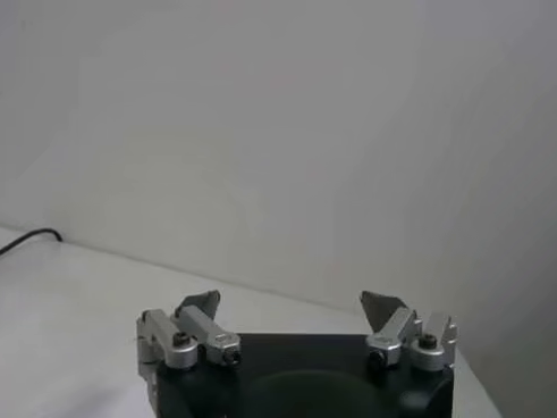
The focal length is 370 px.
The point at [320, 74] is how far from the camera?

50.5 cm.

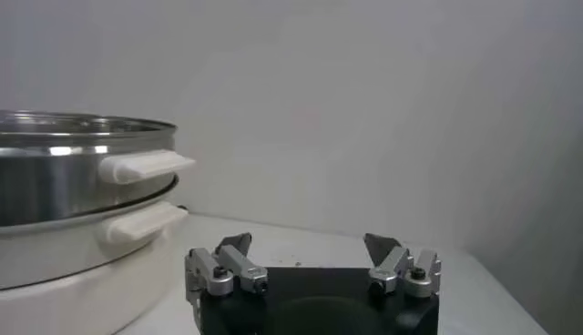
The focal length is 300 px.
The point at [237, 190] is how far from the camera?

67.1 cm.

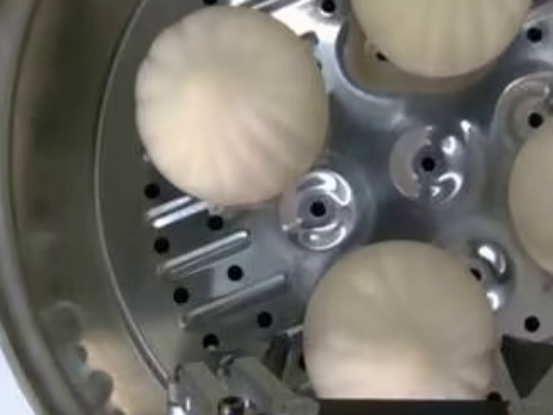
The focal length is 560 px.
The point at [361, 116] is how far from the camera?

23.7 cm.

